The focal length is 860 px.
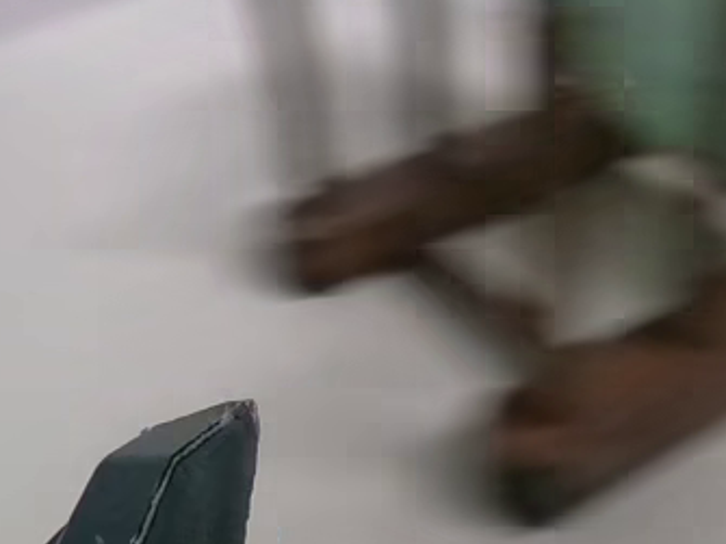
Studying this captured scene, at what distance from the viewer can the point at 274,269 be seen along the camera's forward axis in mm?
240

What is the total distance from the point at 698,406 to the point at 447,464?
0.05 metres

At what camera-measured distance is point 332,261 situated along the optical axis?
22.5 centimetres

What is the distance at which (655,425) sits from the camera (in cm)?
16.4

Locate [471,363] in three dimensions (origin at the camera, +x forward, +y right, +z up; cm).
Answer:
(20.2, 2.6, -2.2)

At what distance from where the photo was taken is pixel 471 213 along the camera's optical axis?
24.1 centimetres

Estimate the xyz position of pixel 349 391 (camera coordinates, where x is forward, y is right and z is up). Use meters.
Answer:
(0.196, -0.003, -0.028)

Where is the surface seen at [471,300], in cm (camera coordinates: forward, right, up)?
(21.4, 2.7, -0.7)

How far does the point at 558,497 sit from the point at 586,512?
0.033ft

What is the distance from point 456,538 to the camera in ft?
0.52

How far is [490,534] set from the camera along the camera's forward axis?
160 mm

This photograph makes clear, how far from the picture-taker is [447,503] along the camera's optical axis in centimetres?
16.7

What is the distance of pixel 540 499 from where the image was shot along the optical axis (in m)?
0.16

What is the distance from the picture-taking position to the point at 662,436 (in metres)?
0.17
